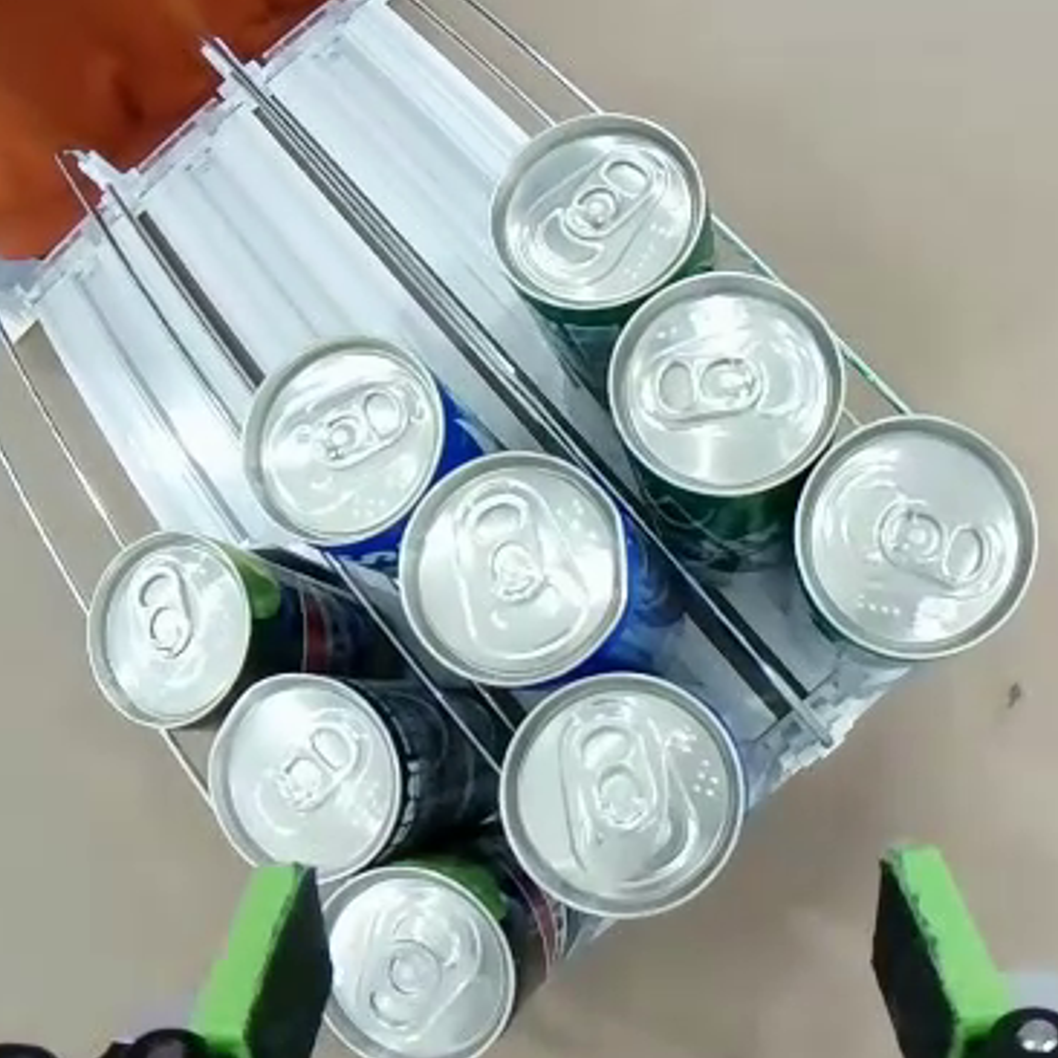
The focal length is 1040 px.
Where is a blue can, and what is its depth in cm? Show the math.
Location: (357, 429)
Edges: (288, 531), (416, 360)
Size in pixels = √((416 - 288)² + (531 - 360)²) = 214 px
Real size ≈ 5.0 cm
Depth = focal length × real size / size in pixels = 1040 × 5.0 / 214 = 24.3 cm
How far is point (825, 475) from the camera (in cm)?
21.6
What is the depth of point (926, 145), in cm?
37.3
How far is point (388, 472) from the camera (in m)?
0.23
